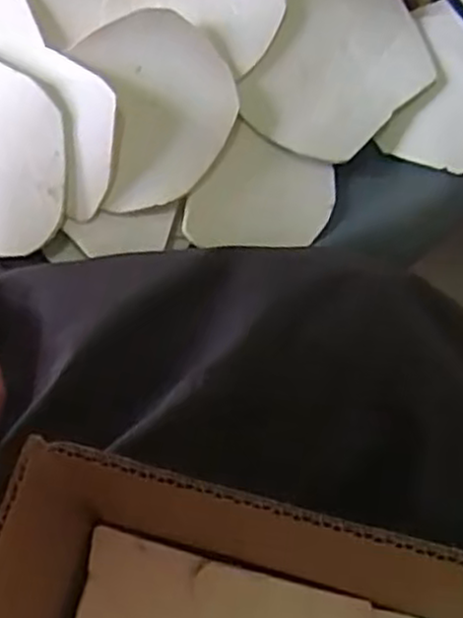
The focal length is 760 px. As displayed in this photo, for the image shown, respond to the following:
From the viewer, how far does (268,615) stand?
1.104 feet

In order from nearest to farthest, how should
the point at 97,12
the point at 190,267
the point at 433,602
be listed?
the point at 433,602
the point at 190,267
the point at 97,12

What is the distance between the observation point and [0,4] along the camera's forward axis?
1.319ft

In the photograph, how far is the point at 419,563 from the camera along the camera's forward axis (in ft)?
1.056

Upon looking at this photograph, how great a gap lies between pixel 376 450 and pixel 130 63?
243mm

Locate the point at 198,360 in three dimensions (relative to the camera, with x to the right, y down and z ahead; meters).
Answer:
(-0.015, 0.023, 0.338)

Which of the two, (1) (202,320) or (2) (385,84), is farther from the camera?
(2) (385,84)

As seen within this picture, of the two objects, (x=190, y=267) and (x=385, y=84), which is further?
(x=385, y=84)

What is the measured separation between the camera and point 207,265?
365 mm

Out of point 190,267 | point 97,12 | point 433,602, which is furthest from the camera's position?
point 97,12

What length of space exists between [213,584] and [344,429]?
9.1 cm

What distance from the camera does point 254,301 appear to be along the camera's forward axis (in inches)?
13.93

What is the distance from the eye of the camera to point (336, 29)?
1.471ft

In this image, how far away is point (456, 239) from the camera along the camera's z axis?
70.5cm

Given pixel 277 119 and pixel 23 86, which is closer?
pixel 23 86

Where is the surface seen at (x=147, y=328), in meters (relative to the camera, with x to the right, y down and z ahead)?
(-0.038, 0.009, 0.343)

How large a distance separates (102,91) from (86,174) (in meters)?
0.044

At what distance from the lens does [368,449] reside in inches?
14.19

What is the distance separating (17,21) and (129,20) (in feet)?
0.198

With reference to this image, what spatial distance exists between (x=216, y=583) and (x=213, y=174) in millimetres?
216

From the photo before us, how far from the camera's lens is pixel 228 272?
1.182 feet

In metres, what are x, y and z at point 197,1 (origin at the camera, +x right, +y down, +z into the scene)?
(-0.019, -0.175, 0.422)
